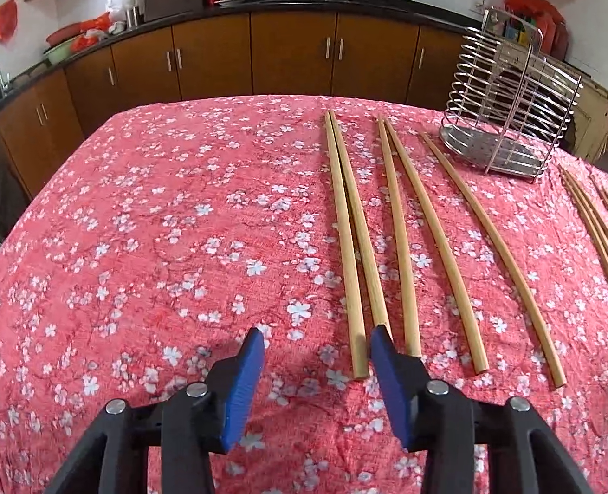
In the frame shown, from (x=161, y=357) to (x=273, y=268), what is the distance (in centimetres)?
7.4

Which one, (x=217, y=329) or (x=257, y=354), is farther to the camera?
(x=217, y=329)

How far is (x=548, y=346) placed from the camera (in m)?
0.110

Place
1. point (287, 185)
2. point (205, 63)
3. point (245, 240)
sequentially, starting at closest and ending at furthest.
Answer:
point (245, 240)
point (287, 185)
point (205, 63)

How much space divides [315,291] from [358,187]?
93mm

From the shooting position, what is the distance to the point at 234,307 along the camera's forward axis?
134 millimetres

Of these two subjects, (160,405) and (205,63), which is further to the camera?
(205,63)

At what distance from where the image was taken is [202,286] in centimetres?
14.2

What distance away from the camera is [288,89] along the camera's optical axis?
1196 millimetres

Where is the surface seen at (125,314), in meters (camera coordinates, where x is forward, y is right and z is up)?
(0.129, -0.096, -0.034)

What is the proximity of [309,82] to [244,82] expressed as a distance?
299 mm

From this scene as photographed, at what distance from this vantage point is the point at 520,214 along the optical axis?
192 mm

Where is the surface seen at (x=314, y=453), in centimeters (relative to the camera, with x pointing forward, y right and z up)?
(9.0, 0.3, -8.0)

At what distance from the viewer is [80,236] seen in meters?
0.166

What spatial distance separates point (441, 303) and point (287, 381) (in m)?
0.088

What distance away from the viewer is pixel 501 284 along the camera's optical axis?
0.144 m

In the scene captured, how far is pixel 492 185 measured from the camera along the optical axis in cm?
21.5

